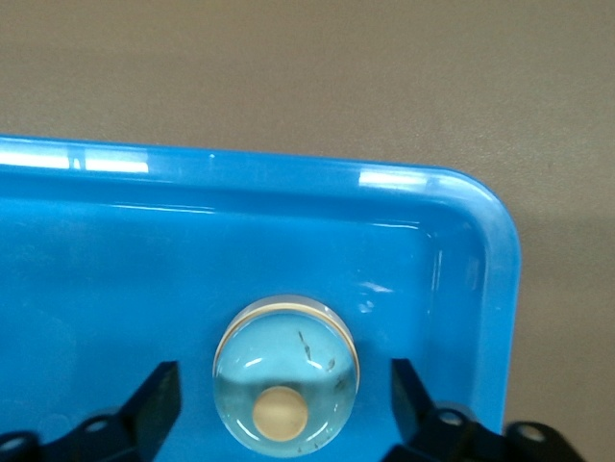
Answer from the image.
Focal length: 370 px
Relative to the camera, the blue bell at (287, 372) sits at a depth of 13.6 cm.
